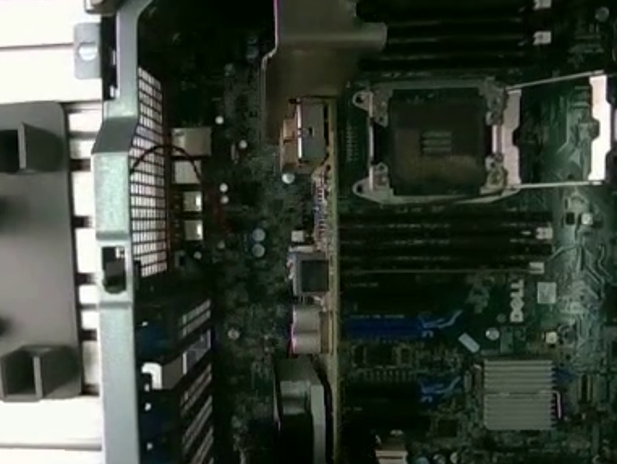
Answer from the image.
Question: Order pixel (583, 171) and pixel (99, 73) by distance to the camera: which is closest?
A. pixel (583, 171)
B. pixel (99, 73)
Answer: B

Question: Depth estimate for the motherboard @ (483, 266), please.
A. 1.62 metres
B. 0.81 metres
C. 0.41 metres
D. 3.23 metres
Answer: C

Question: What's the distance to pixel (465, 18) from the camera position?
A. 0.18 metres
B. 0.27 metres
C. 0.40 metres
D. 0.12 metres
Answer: C

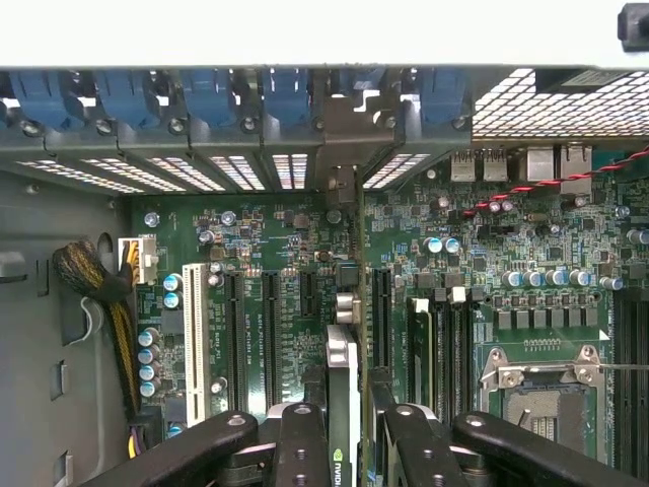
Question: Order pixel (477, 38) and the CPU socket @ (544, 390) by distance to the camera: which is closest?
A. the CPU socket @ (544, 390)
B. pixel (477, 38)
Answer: B

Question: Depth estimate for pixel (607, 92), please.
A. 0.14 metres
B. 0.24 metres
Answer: A

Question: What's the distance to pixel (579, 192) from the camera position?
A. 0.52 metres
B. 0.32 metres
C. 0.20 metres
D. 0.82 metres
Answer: C

